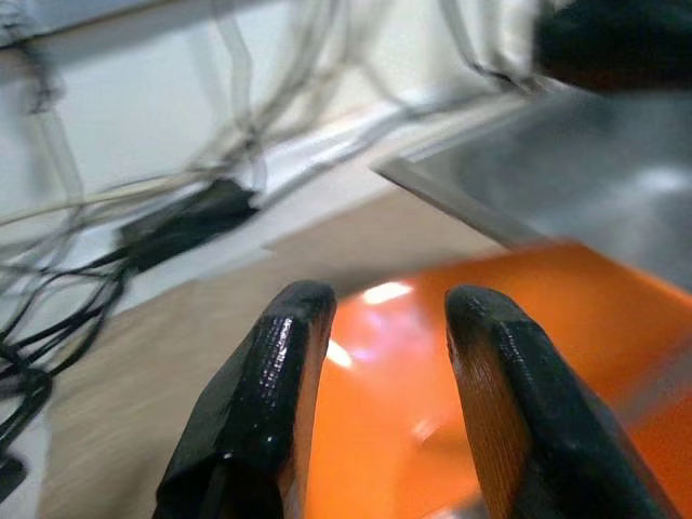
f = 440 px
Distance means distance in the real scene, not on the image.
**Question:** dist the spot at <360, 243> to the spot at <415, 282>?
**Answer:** 16.1cm

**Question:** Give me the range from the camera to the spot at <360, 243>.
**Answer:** Estimated at 38.1cm.

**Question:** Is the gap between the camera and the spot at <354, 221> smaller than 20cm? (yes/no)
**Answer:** No.

